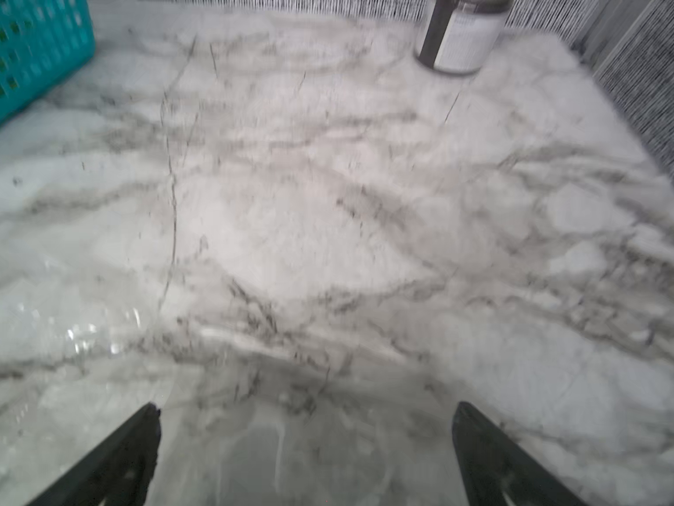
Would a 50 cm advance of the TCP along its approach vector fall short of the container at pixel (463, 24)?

no

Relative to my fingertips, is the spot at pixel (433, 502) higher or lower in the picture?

lower

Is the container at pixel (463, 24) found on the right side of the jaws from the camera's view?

yes

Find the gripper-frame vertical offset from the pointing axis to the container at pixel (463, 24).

up: 13.8 cm

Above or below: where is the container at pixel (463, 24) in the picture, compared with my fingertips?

above

